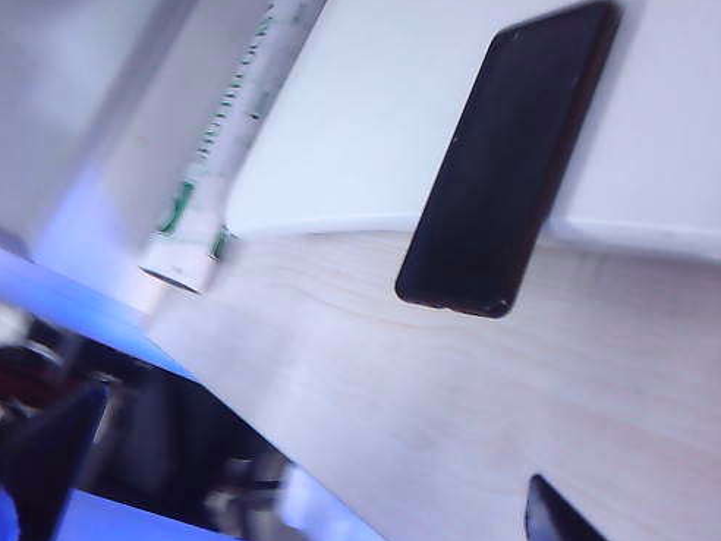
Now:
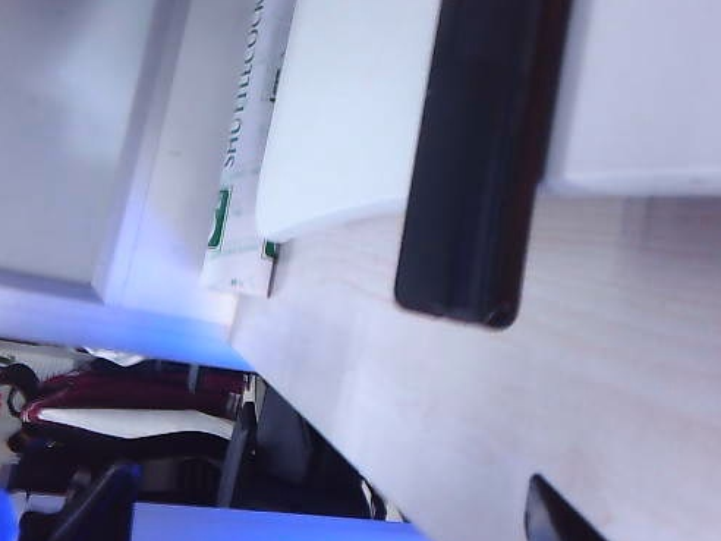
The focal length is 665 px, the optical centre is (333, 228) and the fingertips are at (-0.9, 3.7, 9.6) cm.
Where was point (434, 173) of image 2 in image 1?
[451, 199]
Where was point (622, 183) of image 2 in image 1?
[610, 231]
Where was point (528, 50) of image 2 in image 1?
[555, 127]
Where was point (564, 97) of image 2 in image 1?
[575, 165]
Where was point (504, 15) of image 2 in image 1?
[537, 99]
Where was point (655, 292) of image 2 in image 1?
[593, 326]
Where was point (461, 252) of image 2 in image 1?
[471, 257]
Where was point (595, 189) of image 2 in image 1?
[586, 232]
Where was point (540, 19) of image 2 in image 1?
[569, 108]
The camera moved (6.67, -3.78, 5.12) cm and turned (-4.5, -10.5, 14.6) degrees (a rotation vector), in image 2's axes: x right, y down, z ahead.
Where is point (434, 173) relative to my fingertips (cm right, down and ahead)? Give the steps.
In image 1: (451, 199)
Lens distortion: small
Corrected for the turn = (451, 199) rotated by (4.5, 10.5, -14.6) degrees = (564, 97)
Disparity in x = 564 − 434 = 130 px
Pixels from centre = 564 − 333 = 231 px
Depth = (focal length × move right − pixels from centre × move ahead) ÷ disparity = (665 × 6.67 − 231 × 5.12) ÷ 130 = (4435.55 − 1182.72) ÷ 130 = 3252.83 ÷ 130 = 25.0 cm
Right of the camera = (x − centre x) × depth ÷ focal length = (434 − 333) × 25.0 ÷ 665 = 3.8 cm
Down from the camera = (y − centre y) × depth ÷ focal length = (173 − 228) × 25.0 ÷ 665 = -2.1 cm
Offset = (right, down, depth) − fingertips = (3.8, -2.1, 25.0) − (-0.9, 3.7, 9.6) = (4.7, -5.8, 15.4) cm
Between the fingers? no
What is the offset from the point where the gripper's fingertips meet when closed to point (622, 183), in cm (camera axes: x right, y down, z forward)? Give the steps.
In image 1: (610, 231)
Lens distortion: small
Corrected for the turn = (610, 231) rotated by (4.5, 10.5, -14.6) degrees = (752, 82)
Disparity in x = 752 − 622 = 130 px
Pixels from centre = 752 − 333 = 419 px
Depth = (focal length × move right − pixels from centre × move ahead) ÷ disparity = (665 × 6.67 − 419 × 5.12) ÷ 130 = (4435.55 − 2145.28) ÷ 130 = 2290.27 ÷ 130 = 17.6 cm
Right of the camera = (x − centre x) × depth ÷ focal length = (622 − 333) × 17.6 ÷ 665 = 7.6 cm
Down from the camera = (y − centre y) × depth ÷ focal length = (183 − 228) × 17.6 ÷ 665 = -1.2 cm
Offset = (right, down, depth) − fingertips = (7.6, -1.2, 17.6) − (-0.9, 3.7, 9.6) = (8.5, -4.9, 8.0) cm
Between the fingers? no
